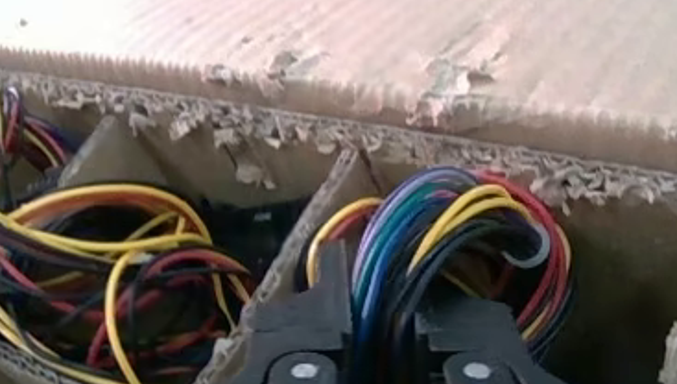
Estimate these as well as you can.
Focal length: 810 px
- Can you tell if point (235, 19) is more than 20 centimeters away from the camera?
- yes
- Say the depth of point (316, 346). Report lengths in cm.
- Point (316, 346) appears at a camera distance of 11.9 centimeters.
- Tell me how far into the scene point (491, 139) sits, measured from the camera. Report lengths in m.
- Point (491, 139) sits 0.185 meters from the camera.
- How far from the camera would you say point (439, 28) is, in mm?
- In this image, the depth of point (439, 28) is roughly 219 millimeters.
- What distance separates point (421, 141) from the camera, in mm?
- Point (421, 141) sits 194 millimeters from the camera.
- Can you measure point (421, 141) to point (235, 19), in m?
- The distance from point (421, 141) to point (235, 19) is 0.085 meters.
